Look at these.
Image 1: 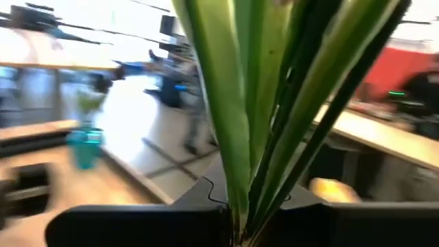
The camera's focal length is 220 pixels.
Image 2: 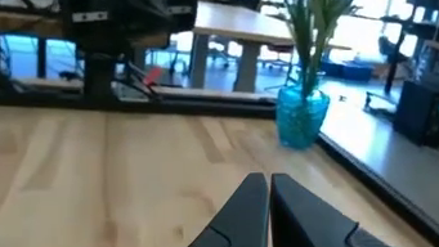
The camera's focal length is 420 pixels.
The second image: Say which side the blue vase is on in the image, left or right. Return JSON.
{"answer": "right"}
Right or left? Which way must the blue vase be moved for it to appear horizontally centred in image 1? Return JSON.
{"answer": "right"}
